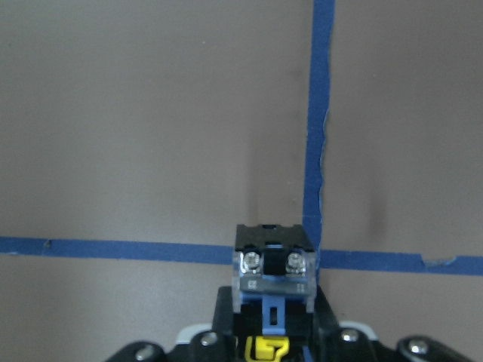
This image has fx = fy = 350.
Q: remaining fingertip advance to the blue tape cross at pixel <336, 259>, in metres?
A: approx. 0.018 metres
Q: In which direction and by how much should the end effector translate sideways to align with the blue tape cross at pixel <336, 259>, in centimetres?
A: 3.5 centimetres right
